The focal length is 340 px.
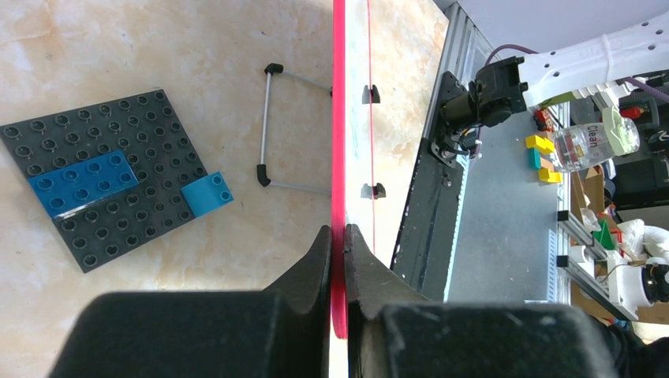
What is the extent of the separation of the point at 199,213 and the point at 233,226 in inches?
1.83

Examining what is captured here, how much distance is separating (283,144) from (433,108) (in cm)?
33.3

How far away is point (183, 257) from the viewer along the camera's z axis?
0.322 meters

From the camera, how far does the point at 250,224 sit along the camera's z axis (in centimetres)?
36.9

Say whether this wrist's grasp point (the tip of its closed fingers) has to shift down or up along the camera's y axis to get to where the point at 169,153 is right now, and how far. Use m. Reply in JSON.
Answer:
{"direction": "up", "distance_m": 0.053}

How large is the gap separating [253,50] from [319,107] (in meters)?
0.108

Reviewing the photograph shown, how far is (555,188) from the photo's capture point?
0.895 m

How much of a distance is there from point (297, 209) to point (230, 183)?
0.085m

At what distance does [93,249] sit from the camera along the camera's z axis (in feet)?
0.898

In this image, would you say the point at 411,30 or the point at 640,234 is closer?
the point at 411,30

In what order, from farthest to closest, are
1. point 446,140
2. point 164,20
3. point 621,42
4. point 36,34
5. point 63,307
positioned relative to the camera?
point 446,140 > point 621,42 > point 164,20 > point 36,34 > point 63,307

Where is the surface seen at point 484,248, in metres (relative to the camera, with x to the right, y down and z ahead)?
(0.270, 0.111, 0.635)

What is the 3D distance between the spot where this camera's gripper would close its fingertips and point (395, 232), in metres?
0.370

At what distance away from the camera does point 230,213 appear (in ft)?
1.177

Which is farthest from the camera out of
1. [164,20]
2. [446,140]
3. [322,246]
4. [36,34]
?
[446,140]

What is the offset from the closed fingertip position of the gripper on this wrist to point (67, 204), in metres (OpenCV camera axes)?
(-0.206, -0.008, 0.105)

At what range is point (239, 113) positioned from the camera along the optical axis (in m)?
0.387

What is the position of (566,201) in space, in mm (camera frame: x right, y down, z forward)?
(613, 33, 914)

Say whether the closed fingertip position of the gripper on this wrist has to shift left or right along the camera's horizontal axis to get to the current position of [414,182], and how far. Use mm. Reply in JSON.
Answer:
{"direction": "right", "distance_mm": 120}

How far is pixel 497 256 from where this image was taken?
0.655 m

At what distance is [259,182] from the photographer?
38.5cm

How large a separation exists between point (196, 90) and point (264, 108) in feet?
0.256

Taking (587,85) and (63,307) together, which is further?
(587,85)

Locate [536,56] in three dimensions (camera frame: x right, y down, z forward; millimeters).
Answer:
(292, -198, 502)

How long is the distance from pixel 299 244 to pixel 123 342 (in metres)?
0.376

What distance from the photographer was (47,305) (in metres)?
0.258

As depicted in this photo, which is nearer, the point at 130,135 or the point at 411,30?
the point at 130,135
